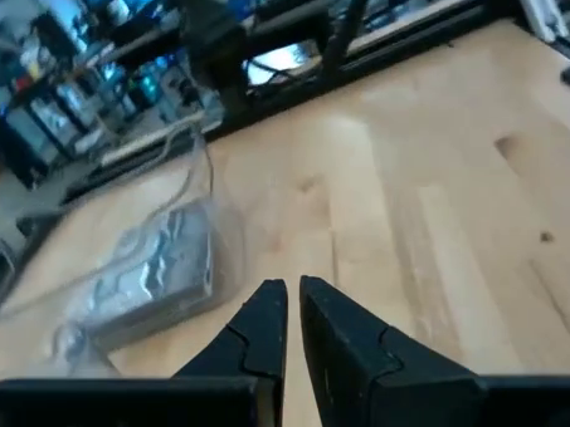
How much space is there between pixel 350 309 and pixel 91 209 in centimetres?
65.2

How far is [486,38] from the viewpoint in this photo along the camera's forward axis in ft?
1.681

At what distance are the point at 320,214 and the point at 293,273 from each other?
0.071 metres

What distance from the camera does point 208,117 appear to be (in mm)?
660

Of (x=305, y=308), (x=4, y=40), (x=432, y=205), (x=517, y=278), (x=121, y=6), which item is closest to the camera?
(x=305, y=308)

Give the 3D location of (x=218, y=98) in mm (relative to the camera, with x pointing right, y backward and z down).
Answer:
(-103, -616, -175)

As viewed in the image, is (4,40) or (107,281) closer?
(107,281)

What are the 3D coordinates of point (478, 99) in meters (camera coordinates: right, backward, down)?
(0.187, -0.411, -0.111)

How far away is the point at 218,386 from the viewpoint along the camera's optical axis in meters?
0.035

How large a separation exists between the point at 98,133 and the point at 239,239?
417.8cm

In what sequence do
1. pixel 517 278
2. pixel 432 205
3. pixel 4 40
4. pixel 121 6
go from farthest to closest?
pixel 4 40 → pixel 121 6 → pixel 432 205 → pixel 517 278

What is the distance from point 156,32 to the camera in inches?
40.66

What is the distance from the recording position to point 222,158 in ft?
1.876

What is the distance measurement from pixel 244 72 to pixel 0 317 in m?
0.469

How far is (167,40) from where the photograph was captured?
1044 mm

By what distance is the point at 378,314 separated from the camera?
0.263 metres

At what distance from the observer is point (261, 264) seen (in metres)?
0.352

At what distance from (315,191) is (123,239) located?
0.832 feet

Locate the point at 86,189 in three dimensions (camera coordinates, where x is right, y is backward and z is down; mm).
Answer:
(-358, -704, -44)

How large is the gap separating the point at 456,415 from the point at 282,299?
0.052m

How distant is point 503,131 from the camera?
354mm

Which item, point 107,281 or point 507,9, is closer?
point 107,281

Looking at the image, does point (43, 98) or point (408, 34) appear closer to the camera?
point (408, 34)
